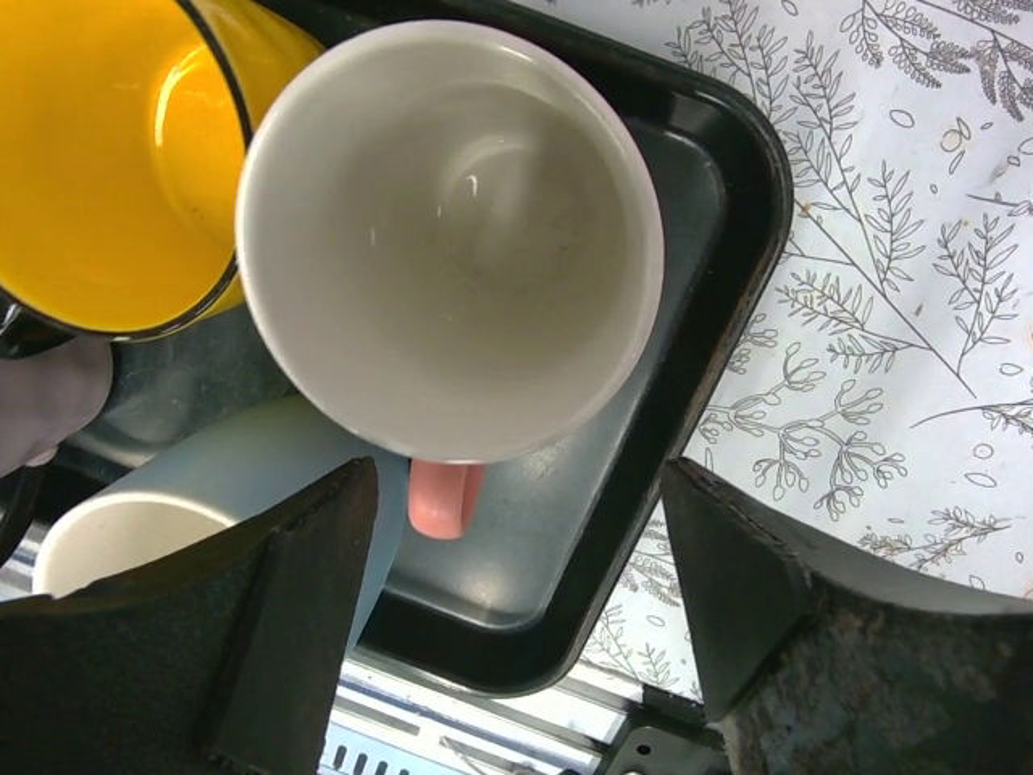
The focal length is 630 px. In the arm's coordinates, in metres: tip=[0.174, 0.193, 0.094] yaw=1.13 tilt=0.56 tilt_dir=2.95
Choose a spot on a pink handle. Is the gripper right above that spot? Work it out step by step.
Pink handle: pixel (443, 488)
Where the gripper would land: (558, 368)
Offset right in the image ≈ -0.020 m
Offset up in the image ≈ -0.007 m
Image right, in the arm's axes = (cos(yaw), sin(yaw)) = (cos(1.13), sin(1.13)) = (0.427, 0.904)
Image up, in the arm's axes = (-sin(yaw), cos(yaw)) = (-0.904, 0.427)
Move = offset right · image right + offset up · image up = -0.020 · (0.427, 0.904) + (-0.007) · (-0.904, 0.427) = (-0.002, -0.021) m
New position = tip + move = (0.174, 0.193) + (-0.002, -0.021) = (0.172, 0.172) m
Length of the move = √((-0.002)² + (-0.021)²) = 0.021 m
Lined up (within 0.02 m)? 0.021 ≥ 0.02, so no
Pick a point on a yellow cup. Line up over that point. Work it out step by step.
Yellow cup: pixel (138, 100)
Where the gripper would land: (558, 368)
Offset right in the image ≈ -0.134 m
Offset up in the image ≈ 0.090 m
Image right, in the arm's axes = (cos(yaw), sin(yaw)) = (cos(1.13), sin(1.13)) = (0.427, 0.904)
Image up, in the arm's axes = (-sin(yaw), cos(yaw)) = (-0.904, 0.427)
Move = offset right · image right + offset up · image up = -0.134 · (0.427, 0.904) + 0.090 · (-0.904, 0.427) = (-0.139, -0.083) m
New position = tip + move = (0.174, 0.193) + (-0.139, -0.083) = (0.035, 0.110) m
Length of the move = √((-0.139)² + (-0.083)²) = 0.162 m
Lined up before the move (within 0.02 m)? 0.162 ≥ 0.02, so no
